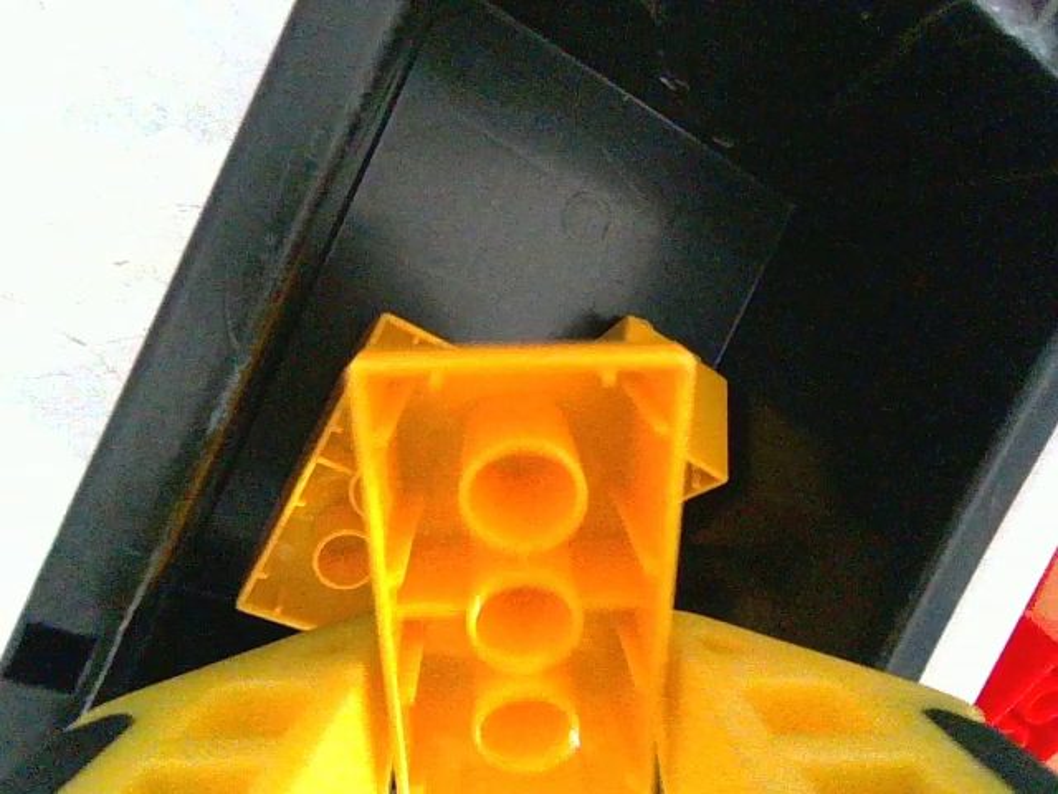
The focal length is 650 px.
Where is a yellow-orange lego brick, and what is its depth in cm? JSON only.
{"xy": [523, 467], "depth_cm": 7.4}
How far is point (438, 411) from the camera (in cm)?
7.3
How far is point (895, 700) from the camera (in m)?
0.065
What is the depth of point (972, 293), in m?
0.113
